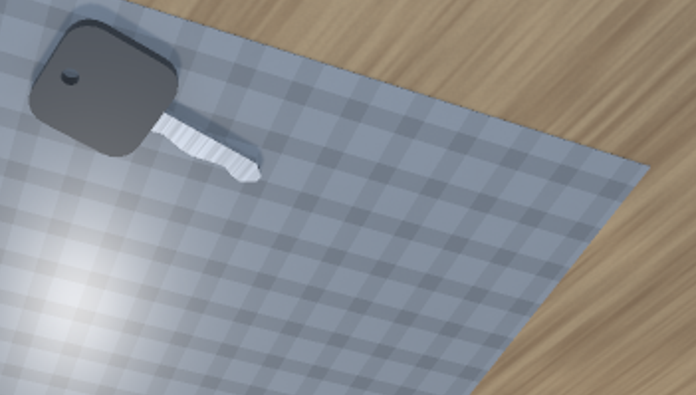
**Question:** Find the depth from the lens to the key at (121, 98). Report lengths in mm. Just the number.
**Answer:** 193

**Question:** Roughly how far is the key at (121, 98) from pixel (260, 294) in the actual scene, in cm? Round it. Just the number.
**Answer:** 7

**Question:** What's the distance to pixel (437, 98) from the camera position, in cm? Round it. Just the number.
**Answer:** 21

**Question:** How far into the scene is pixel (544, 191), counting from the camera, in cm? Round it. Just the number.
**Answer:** 23

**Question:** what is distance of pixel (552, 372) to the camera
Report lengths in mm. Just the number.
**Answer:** 269

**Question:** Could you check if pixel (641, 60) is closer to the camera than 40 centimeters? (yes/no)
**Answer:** Yes.

